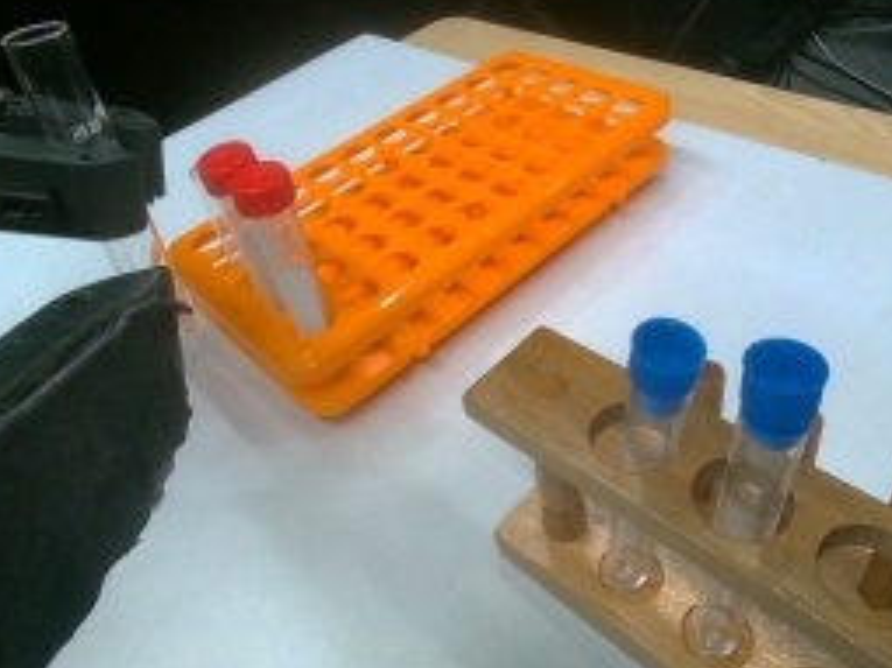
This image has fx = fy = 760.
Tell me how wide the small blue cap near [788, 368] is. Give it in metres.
0.014
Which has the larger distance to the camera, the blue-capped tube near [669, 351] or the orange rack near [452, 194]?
orange rack
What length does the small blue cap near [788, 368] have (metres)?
0.021
